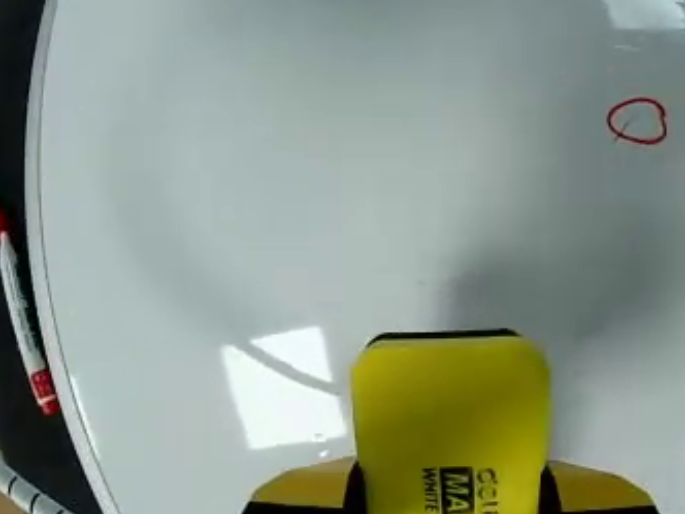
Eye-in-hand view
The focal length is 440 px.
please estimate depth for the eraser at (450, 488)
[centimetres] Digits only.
8.5

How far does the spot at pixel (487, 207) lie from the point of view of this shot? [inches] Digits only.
7.1

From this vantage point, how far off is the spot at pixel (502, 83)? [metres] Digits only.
0.179

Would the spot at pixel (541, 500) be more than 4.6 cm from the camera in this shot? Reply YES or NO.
YES

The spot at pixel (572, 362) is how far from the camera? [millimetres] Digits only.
170

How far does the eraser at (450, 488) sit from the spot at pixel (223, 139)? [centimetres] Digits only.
18.1

